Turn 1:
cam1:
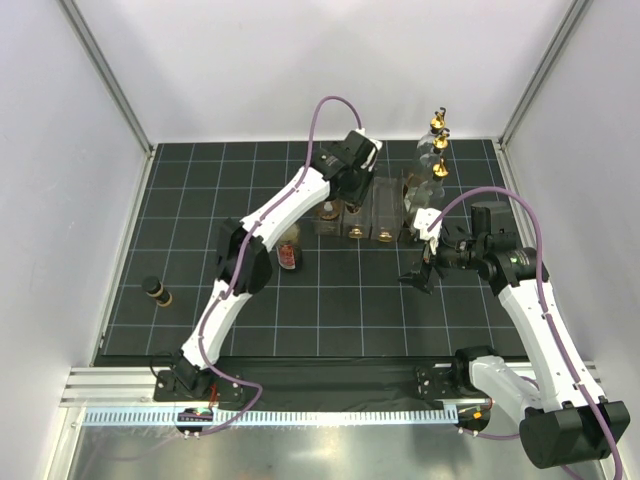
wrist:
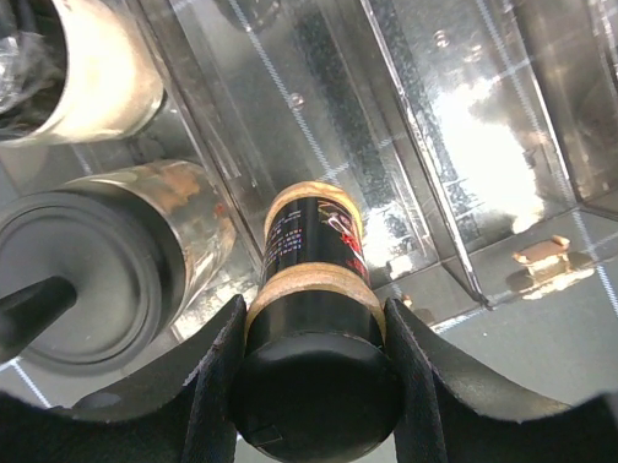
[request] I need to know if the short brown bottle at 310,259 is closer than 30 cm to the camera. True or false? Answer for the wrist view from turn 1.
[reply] true
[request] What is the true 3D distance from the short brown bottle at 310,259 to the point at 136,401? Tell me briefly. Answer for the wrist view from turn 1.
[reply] 7.7 cm or so.
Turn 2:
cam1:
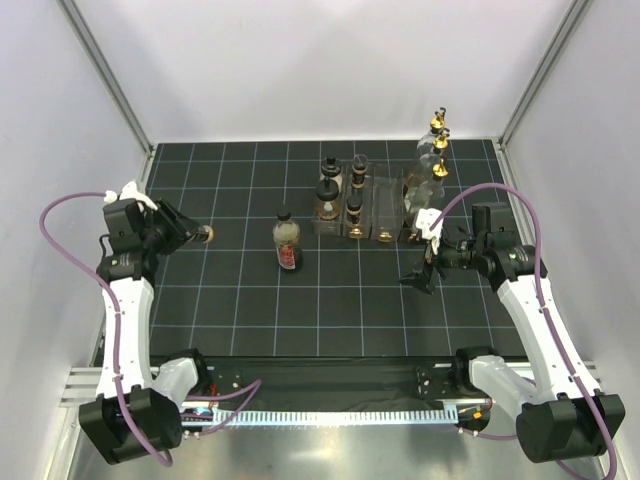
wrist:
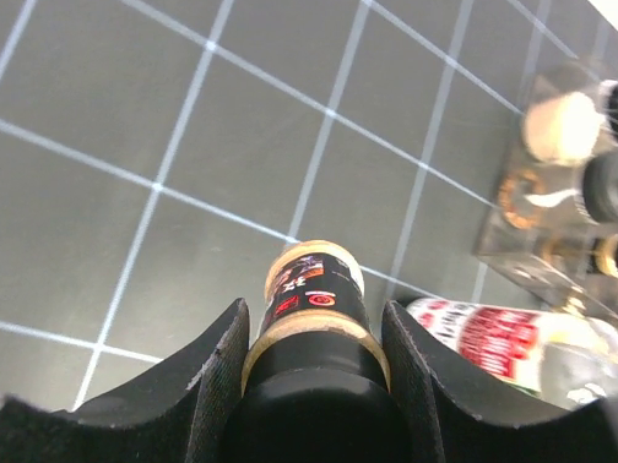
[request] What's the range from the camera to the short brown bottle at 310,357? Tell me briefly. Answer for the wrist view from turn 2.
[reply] 10.7 cm, roughly.
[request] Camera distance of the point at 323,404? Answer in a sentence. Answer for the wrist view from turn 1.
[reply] The point at 323,404 sits about 10.8 cm away.
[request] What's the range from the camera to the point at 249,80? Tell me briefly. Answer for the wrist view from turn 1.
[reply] 24.4 cm, roughly.
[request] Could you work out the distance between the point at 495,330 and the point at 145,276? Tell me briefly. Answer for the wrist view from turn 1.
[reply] Estimated: 20.2 cm.
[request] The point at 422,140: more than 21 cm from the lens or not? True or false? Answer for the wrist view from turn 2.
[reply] true
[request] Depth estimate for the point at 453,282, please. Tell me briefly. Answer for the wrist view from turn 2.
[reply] About 44.9 cm.
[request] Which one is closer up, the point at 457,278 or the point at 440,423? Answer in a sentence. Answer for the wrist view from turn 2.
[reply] Pretty sure it's the point at 440,423.
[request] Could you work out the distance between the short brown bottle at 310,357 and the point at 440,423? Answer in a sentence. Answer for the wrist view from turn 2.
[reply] That's roughly 4.0 cm.
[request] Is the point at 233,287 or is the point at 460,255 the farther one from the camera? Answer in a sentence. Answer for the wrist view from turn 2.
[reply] The point at 460,255 is farther.
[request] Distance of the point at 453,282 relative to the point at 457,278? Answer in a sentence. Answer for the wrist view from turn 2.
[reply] My estimate is 0.7 cm.
